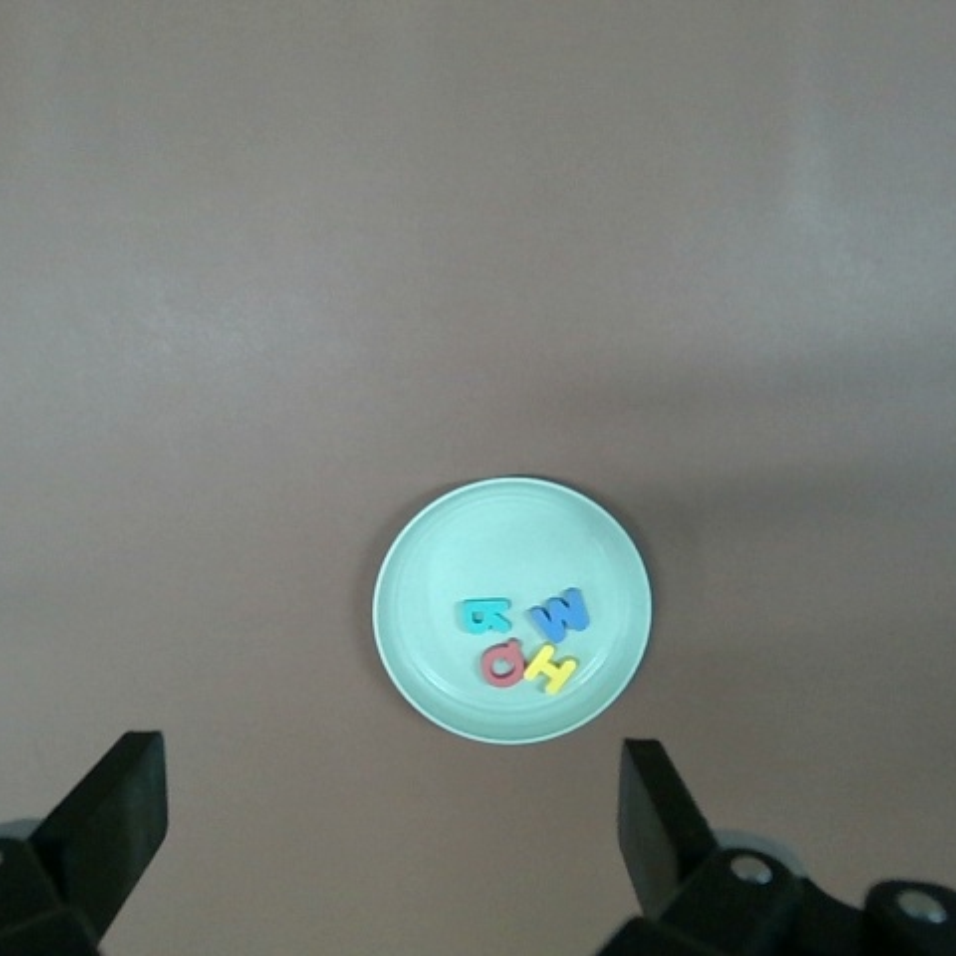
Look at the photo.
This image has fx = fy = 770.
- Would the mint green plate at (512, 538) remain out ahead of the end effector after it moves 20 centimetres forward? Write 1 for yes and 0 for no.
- 1
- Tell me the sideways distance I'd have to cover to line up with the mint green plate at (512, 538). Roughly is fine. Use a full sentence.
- The off-center distance of the mint green plate at (512, 538) from the gripper centerline is 6 centimetres right.
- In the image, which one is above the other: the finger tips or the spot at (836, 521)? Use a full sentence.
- The spot at (836, 521) appears above the finger tips in the image.
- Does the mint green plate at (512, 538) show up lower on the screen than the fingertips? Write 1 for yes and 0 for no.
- 0.
